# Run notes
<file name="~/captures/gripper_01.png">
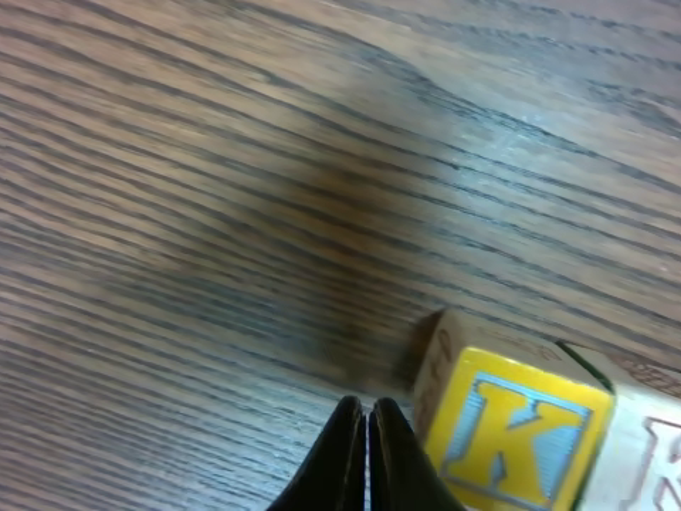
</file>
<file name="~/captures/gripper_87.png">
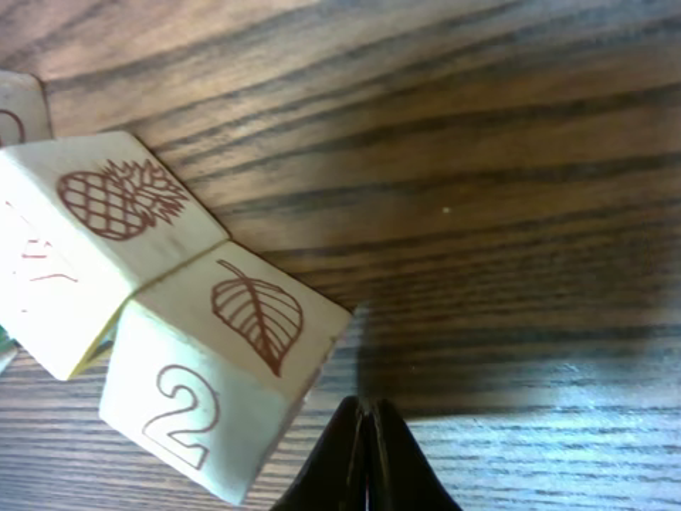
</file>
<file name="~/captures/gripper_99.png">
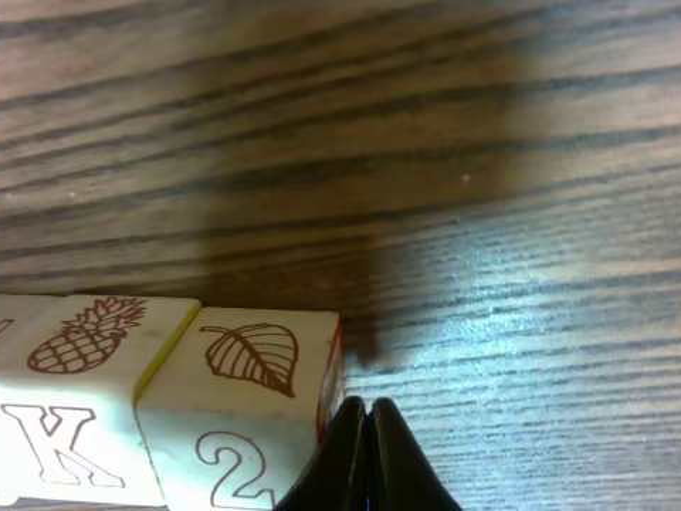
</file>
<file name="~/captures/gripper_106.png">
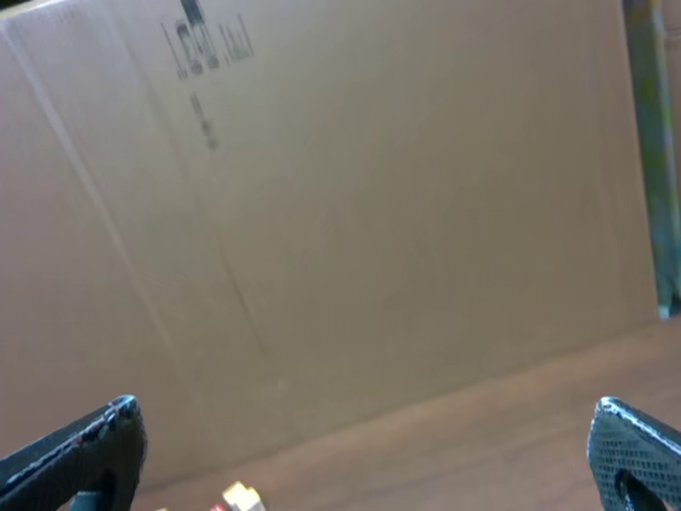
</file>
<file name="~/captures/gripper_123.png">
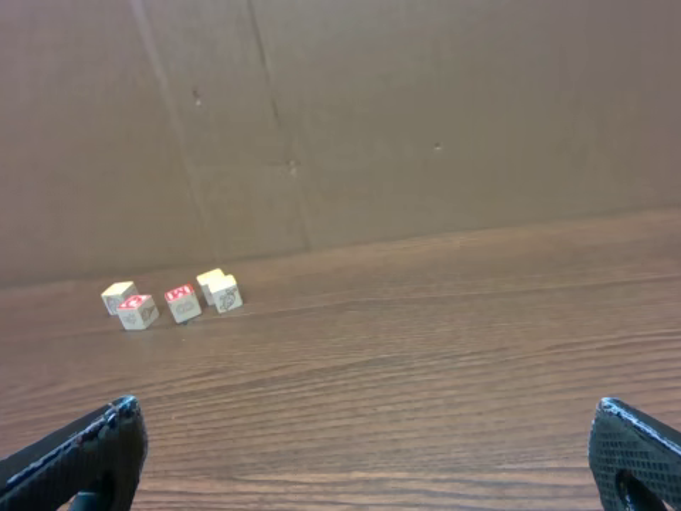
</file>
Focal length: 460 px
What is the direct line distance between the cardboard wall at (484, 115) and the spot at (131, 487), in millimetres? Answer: 545 mm
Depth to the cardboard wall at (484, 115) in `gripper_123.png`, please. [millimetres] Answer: 545 mm
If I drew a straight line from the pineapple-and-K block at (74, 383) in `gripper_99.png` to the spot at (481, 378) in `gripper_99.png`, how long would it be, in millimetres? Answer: 81 mm
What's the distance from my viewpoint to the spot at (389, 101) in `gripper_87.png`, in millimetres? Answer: 77 mm
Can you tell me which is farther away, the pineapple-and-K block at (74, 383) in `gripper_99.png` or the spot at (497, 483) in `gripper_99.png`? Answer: The spot at (497, 483) in `gripper_99.png`
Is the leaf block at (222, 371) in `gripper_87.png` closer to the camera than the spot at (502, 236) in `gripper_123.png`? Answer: Yes
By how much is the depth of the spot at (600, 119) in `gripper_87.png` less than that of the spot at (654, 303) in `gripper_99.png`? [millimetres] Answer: 22 mm
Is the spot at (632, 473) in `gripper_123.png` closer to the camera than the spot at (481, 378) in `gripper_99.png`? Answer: Yes
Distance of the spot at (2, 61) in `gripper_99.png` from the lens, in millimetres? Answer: 84 mm
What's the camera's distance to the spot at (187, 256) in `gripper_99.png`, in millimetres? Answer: 97 mm
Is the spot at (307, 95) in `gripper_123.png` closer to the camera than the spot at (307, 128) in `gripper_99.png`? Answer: No
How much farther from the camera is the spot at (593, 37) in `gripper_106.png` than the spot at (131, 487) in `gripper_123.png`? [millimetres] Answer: 526 mm
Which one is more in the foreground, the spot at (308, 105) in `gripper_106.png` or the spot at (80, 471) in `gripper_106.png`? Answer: The spot at (80, 471) in `gripper_106.png`
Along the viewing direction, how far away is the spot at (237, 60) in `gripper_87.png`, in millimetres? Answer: 84 mm
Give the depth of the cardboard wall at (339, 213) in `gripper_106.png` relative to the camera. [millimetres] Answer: 691 mm
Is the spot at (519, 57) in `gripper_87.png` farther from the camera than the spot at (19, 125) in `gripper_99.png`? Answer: No
